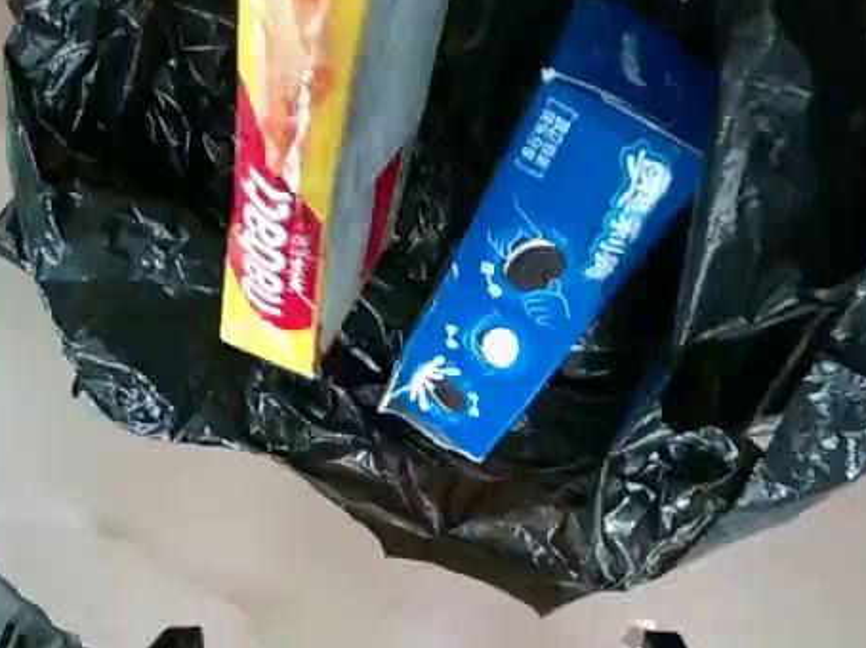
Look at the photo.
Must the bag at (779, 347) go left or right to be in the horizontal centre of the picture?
left

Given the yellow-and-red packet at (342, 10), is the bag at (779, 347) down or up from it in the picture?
down

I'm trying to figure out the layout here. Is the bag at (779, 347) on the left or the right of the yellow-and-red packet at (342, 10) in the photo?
right

